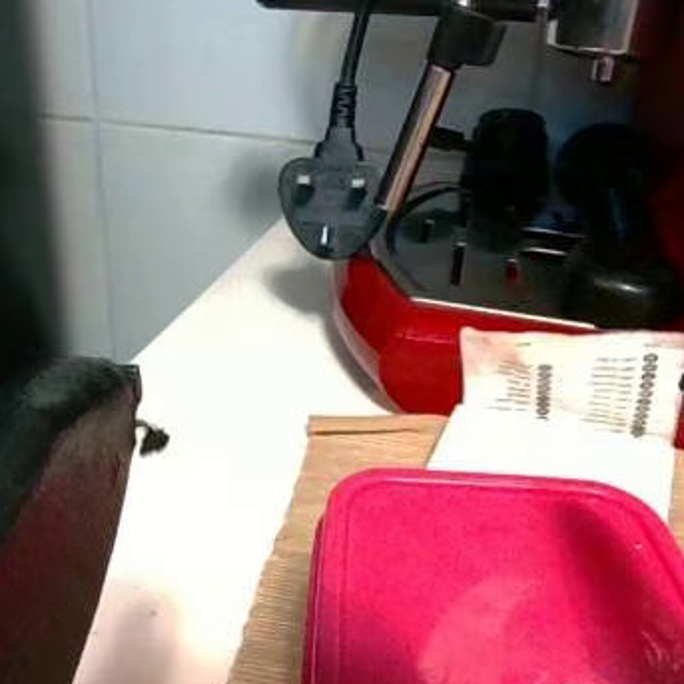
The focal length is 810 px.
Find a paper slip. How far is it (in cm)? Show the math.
Location: (557, 405)
Endpoints: (465, 382), (675, 426)
Apparent span = sqrt((675 - 465)^2 + (426 - 382)^2) = 215 px
Real span: about 6.5 cm
Distance from the camera = focal length * real span / apparent span = 810 * 6.5 / 215 = 24.5 cm
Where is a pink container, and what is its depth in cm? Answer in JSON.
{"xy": [517, 633], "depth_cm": 11.5}
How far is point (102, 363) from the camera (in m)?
0.096
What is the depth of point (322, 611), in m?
0.119
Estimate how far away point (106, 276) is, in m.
0.528
